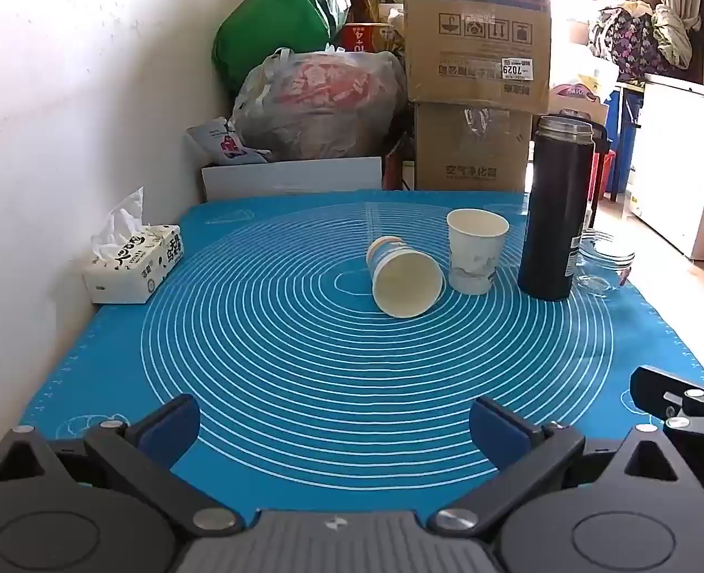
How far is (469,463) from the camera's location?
0.26 metres

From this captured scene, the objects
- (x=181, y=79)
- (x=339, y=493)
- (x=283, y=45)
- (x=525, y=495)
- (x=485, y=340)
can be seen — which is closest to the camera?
(x=525, y=495)

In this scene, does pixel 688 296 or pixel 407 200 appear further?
pixel 688 296

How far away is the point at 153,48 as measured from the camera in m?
0.56

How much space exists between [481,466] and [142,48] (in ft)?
2.39

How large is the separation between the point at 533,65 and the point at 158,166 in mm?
677

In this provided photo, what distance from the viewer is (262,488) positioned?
0.800 feet

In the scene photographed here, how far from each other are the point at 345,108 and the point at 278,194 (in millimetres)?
217

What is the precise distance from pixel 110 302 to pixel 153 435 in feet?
1.40

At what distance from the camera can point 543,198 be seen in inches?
15.12

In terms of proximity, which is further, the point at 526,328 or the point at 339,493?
the point at 526,328

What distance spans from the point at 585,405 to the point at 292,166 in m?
0.64

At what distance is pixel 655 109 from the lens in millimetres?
1595

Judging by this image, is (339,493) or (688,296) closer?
(339,493)

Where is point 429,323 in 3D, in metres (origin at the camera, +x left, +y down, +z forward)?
(-0.076, 0.036, 0.401)

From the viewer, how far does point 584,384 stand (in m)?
0.31

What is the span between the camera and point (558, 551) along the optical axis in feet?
0.15

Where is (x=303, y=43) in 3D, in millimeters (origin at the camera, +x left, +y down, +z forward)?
(100, -526, 772)

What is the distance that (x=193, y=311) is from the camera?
43.6 cm

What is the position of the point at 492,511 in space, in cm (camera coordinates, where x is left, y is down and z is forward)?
(-2.5, 3.9, 6.0)

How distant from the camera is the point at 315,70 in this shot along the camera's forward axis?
755 millimetres

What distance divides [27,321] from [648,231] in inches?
95.51

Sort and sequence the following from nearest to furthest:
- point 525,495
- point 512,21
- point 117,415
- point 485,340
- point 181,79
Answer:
point 525,495 < point 117,415 < point 485,340 < point 512,21 < point 181,79
